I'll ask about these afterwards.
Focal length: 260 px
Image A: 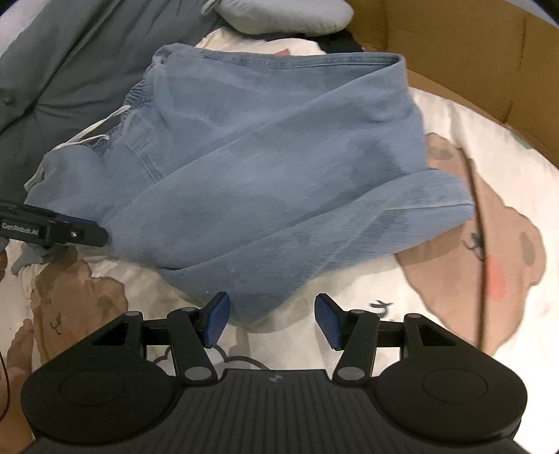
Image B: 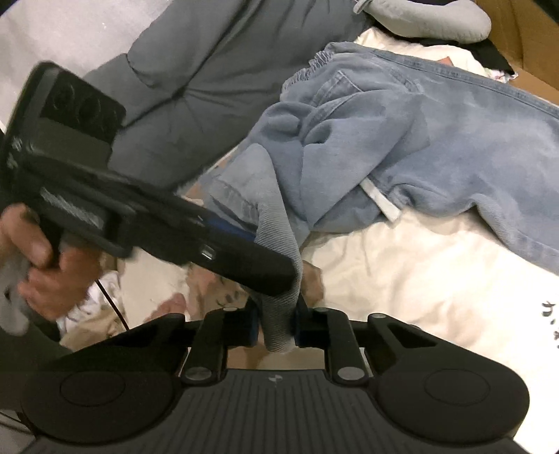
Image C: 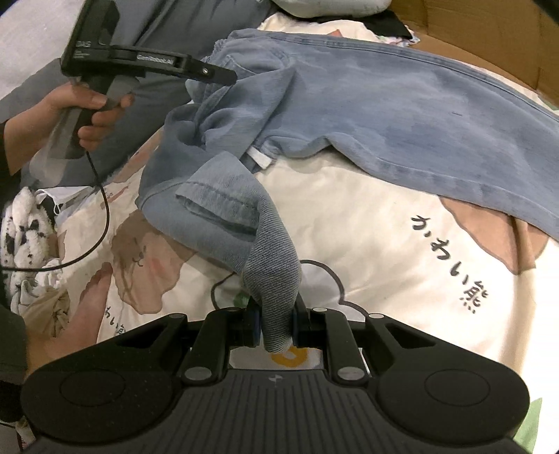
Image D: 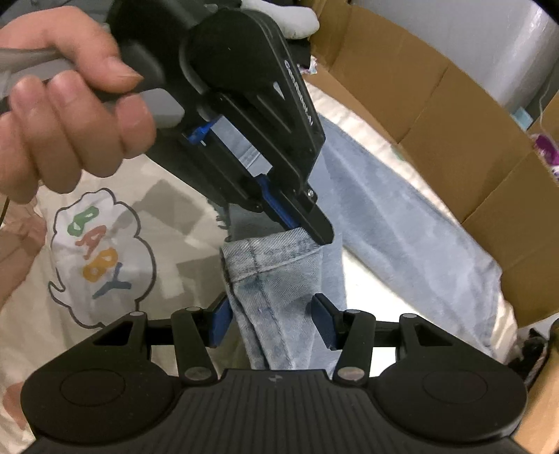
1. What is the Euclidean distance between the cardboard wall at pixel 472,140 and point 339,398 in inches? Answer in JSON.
{"result_in": 17.8}
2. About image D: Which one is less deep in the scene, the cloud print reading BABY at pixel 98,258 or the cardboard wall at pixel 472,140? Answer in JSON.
{"result": "cloud print reading BABY"}
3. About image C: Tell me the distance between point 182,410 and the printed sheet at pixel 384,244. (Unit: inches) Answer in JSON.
{"result_in": 8.3}
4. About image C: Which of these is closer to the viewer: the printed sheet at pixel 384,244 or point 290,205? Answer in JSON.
{"result": "printed sheet at pixel 384,244"}
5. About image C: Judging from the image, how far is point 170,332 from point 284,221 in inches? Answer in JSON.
{"result_in": 8.3}
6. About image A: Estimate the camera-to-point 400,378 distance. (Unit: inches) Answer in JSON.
{"result_in": 2.0}
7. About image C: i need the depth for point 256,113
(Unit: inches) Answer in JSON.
{"result_in": 12.4}
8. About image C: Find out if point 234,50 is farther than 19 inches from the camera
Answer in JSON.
{"result": false}
